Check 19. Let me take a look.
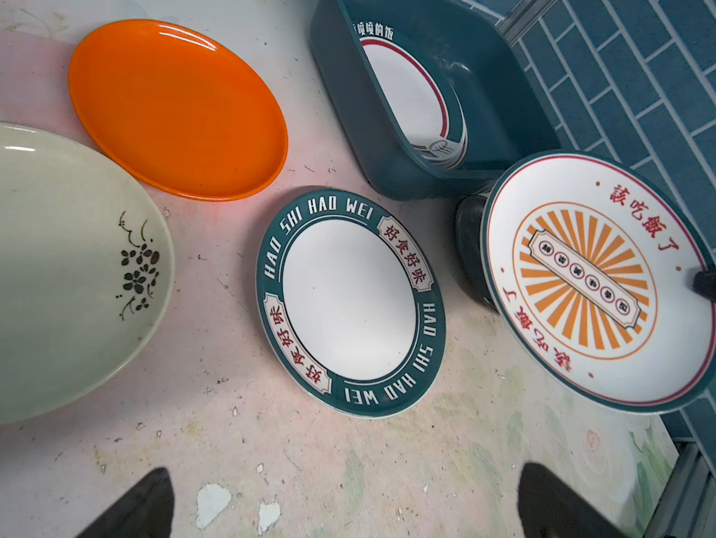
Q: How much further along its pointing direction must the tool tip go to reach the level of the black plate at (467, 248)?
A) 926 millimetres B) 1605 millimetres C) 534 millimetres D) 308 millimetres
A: D)
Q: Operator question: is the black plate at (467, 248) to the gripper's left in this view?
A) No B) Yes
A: A)
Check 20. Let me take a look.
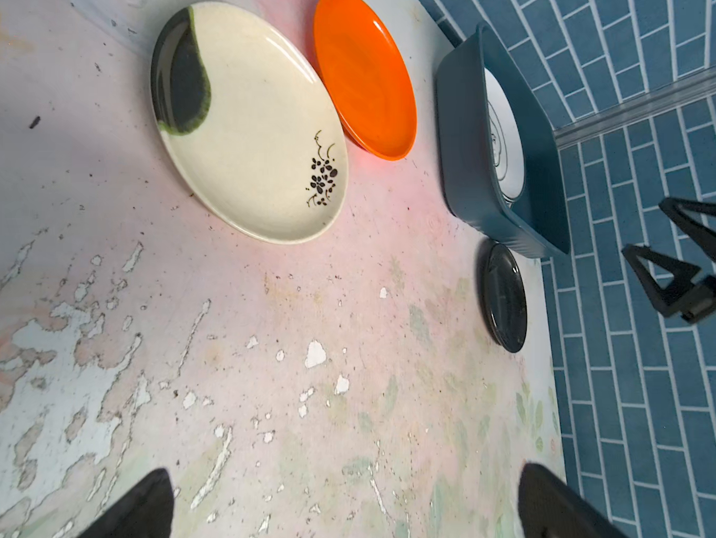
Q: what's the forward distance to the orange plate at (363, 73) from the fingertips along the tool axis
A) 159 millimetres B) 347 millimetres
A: B)
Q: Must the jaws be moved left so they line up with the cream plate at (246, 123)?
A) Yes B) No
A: A)
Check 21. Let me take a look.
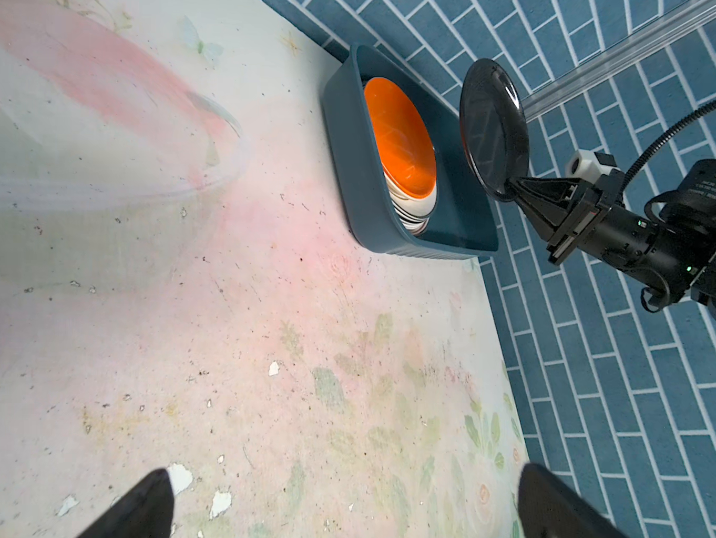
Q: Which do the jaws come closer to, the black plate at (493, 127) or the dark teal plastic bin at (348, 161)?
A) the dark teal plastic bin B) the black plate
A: A)
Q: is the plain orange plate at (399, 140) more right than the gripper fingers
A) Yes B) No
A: A)
